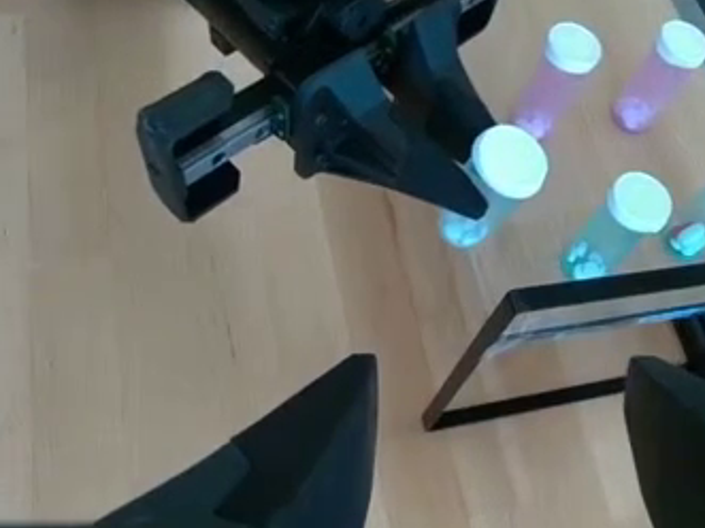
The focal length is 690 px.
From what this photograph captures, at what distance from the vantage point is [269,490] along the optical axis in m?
0.07

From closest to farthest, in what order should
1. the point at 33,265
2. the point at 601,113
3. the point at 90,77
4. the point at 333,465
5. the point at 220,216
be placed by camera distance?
the point at 333,465 → the point at 601,113 → the point at 33,265 → the point at 220,216 → the point at 90,77

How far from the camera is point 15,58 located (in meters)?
0.53

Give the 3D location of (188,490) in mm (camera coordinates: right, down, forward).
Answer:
(-15, 21, 67)

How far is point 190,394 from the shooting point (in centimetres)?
42.9

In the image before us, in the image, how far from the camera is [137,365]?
1.425ft

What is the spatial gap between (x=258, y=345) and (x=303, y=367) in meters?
0.03

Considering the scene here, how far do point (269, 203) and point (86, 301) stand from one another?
0.14 m

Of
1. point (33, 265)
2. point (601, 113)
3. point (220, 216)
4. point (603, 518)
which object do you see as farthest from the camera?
point (220, 216)

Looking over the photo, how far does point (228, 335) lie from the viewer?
1.476 ft

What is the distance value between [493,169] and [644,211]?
0.259ft

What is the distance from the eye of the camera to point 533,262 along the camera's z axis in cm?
33.1

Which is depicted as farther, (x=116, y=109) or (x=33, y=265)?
(x=116, y=109)

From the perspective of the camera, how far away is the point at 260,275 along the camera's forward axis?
472 millimetres

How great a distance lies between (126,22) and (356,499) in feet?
1.78

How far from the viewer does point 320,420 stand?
83 mm

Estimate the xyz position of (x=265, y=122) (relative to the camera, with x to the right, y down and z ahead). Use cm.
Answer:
(-3.2, -5.4, 26.8)

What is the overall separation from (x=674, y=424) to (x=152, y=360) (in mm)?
390

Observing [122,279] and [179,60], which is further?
[179,60]

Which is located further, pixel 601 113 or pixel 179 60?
pixel 179 60

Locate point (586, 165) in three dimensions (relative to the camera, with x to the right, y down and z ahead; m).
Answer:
(0.128, -0.054, 0.365)

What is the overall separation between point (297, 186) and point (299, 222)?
0.03 m

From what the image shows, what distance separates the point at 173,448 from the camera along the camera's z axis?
41.3cm
